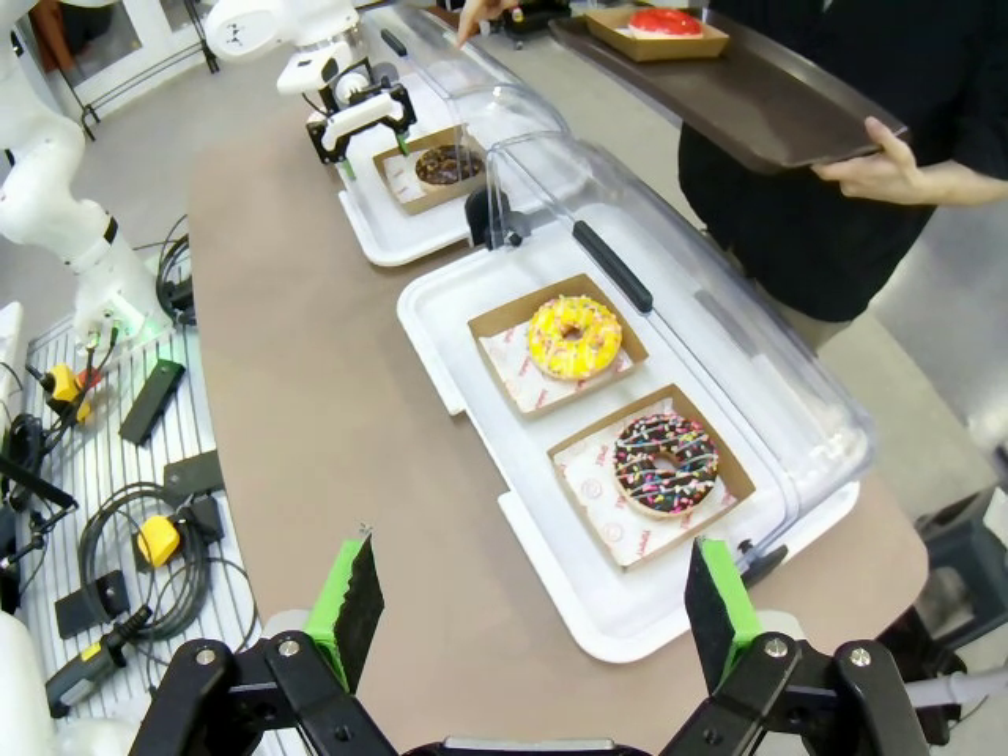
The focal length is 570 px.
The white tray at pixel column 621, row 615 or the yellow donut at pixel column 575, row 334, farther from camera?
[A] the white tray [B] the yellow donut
[B] the yellow donut
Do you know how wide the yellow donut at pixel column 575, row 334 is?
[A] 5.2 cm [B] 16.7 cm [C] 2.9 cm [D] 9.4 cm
[D] 9.4 cm
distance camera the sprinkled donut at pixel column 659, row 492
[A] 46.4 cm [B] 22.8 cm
[A] 46.4 cm
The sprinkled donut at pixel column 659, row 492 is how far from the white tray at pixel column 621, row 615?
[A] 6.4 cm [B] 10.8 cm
[B] 10.8 cm
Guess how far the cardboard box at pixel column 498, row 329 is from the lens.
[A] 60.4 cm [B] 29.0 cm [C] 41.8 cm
[A] 60.4 cm
